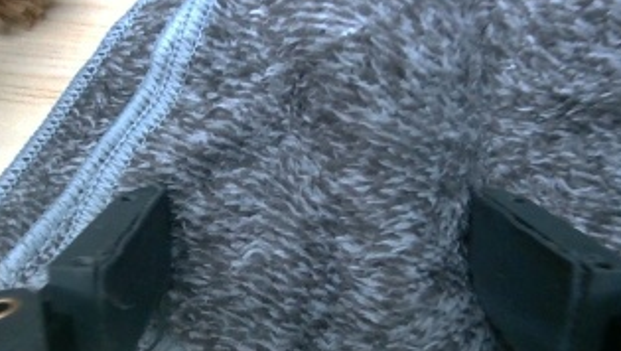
Q1. Determine the distance from point (x=566, y=129) to the grey fuzzy cloth seen at (x=334, y=144). Give it in cm.
A1. 6.0

Q2. Determine the distance from point (x=405, y=95) to point (x=418, y=154). Give it in cm.
A2. 1.5

Q3. Determine the distance from point (x=166, y=139) to point (x=592, y=107). Give it in cm.
A3. 10.3

